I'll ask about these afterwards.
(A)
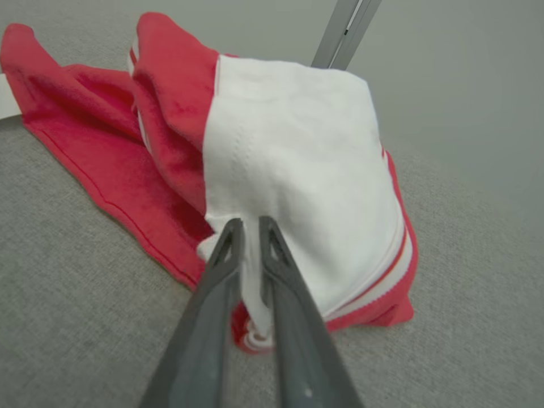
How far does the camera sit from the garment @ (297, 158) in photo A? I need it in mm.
102 mm.
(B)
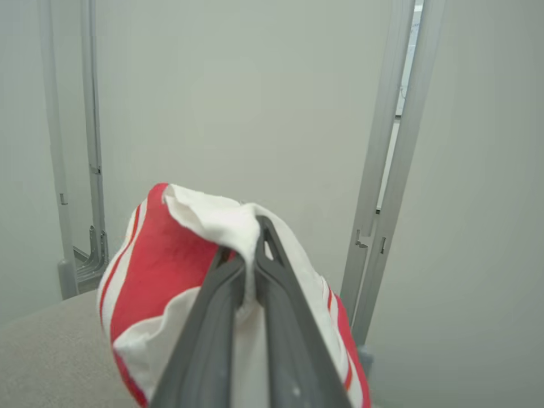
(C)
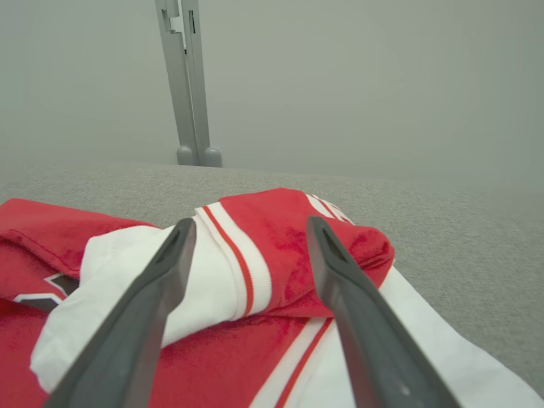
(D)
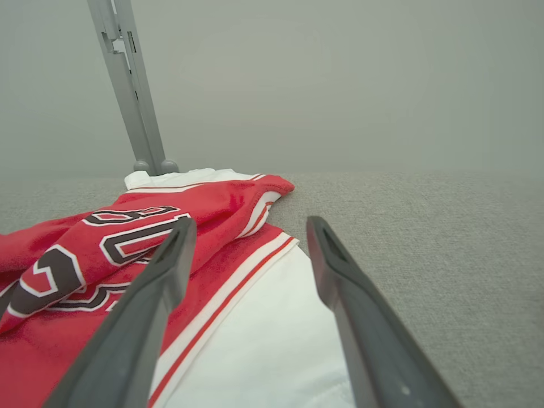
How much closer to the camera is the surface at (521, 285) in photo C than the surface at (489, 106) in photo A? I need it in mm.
319 mm.
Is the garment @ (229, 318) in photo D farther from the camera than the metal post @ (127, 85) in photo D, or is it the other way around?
The metal post.
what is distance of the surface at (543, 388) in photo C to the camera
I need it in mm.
162 mm.
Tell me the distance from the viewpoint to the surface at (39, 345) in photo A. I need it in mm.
95 mm.
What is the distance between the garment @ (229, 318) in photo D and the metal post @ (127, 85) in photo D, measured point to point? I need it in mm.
540 mm.
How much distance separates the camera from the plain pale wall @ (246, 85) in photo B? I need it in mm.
612 mm.
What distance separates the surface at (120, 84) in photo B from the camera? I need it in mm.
760 mm.
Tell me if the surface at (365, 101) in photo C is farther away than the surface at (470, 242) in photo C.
Yes.
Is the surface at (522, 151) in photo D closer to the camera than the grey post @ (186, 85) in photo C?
No.
